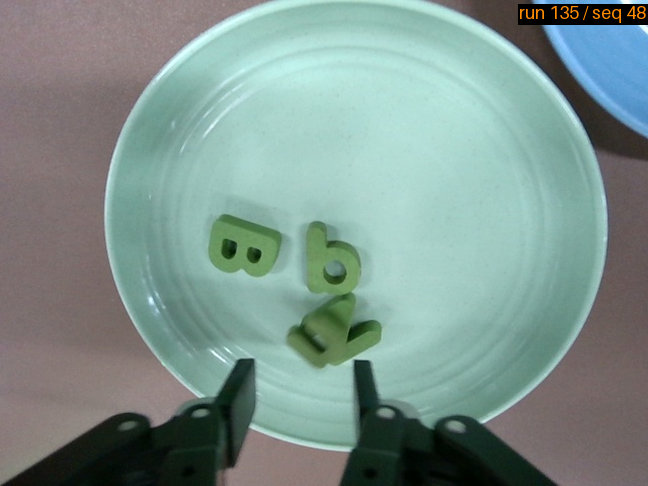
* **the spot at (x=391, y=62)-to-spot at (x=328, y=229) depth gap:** 35 millimetres
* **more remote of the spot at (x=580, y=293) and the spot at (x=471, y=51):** the spot at (x=580, y=293)
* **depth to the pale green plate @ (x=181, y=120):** 154 millimetres
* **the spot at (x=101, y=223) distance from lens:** 194 millimetres
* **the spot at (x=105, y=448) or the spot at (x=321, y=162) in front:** the spot at (x=105, y=448)
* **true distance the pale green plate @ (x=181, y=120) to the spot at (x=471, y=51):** 109 millimetres
